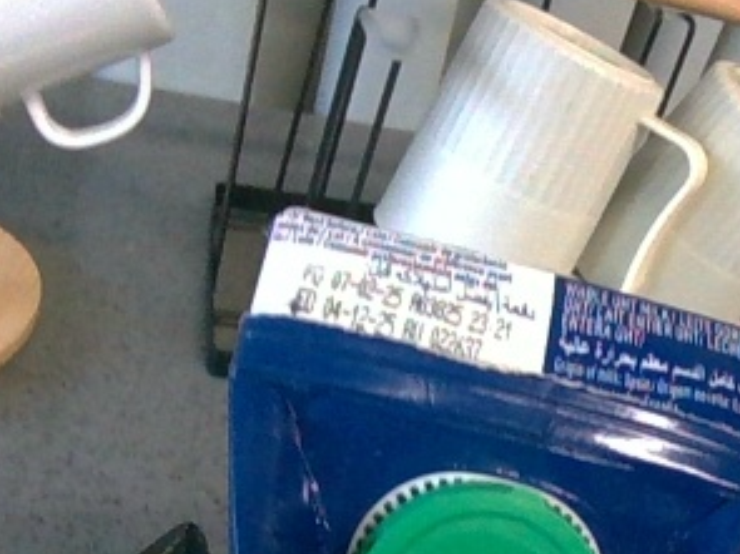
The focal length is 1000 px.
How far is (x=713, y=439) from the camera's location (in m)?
0.09

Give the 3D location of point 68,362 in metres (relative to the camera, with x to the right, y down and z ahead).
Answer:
(-0.111, 0.033, 0.396)

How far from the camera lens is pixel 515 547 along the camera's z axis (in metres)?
0.09

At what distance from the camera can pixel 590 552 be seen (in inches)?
3.36

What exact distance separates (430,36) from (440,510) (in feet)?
1.60

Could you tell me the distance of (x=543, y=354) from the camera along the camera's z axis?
0.309 feet

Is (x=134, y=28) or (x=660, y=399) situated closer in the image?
(x=660, y=399)

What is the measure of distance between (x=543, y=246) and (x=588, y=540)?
0.935 feet

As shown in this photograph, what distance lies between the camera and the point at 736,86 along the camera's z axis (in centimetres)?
35.5

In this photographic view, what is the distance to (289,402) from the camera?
9.0 cm

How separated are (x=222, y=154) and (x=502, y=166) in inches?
9.50

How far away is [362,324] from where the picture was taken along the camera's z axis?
0.09 metres

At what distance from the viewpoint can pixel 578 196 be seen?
359 millimetres

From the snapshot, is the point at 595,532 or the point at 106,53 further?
the point at 106,53

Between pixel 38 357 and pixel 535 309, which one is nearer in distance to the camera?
pixel 535 309

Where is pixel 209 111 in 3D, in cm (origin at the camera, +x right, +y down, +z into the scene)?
(-8.9, -9.4, 59.7)

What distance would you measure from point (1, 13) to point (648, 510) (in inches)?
10.99

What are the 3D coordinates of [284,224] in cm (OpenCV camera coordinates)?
(-0.8, -0.5, 10.2)

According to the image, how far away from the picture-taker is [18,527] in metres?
0.33

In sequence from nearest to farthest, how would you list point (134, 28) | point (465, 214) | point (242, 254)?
1. point (134, 28)
2. point (465, 214)
3. point (242, 254)

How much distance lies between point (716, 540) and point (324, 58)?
0.54 metres

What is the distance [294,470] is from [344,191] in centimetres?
45.7

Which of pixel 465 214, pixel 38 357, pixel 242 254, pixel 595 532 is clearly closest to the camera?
pixel 595 532
